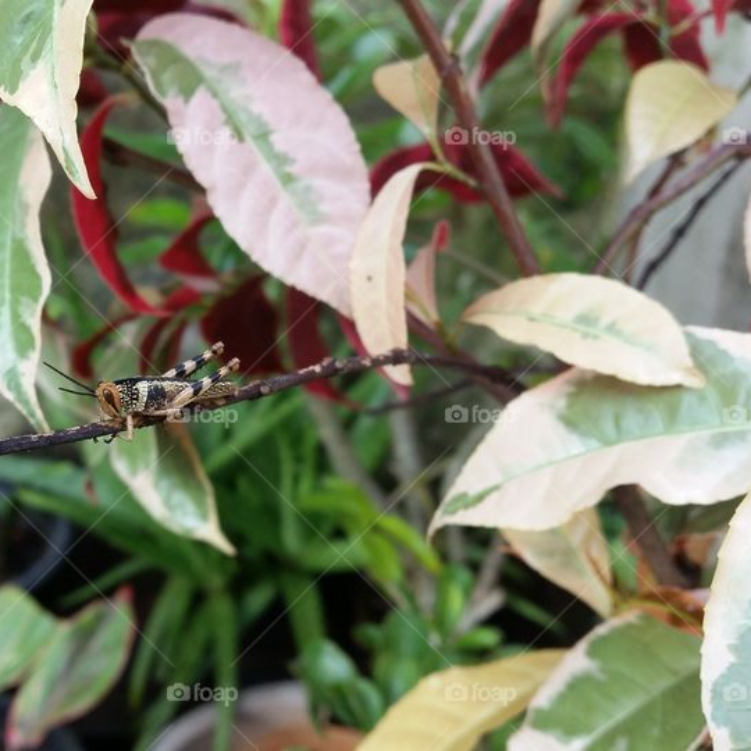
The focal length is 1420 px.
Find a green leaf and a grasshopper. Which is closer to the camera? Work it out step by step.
Green leaf: pixel (2, 257), depth ≈ 37.8 cm
Grasshopper: pixel (159, 390), depth ≈ 29.7 cm
Comparison: 29.7 < 37.8
Closer: grasshopper
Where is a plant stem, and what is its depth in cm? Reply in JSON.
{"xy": [111, 426], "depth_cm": 28.6}
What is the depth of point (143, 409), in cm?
29.6
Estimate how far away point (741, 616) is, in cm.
29.0
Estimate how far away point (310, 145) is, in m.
0.389
